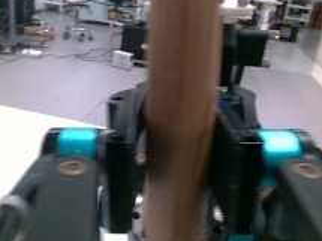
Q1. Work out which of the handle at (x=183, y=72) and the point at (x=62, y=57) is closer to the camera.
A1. the handle at (x=183, y=72)

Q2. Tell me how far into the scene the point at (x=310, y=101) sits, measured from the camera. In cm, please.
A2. 304.8 cm

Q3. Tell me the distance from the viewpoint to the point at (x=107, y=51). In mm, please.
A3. 3604 mm

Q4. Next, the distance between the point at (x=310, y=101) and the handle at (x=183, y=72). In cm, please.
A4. 326.5 cm

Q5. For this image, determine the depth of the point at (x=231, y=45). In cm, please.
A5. 16.3 cm

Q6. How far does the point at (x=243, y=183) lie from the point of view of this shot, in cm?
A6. 8.0 cm

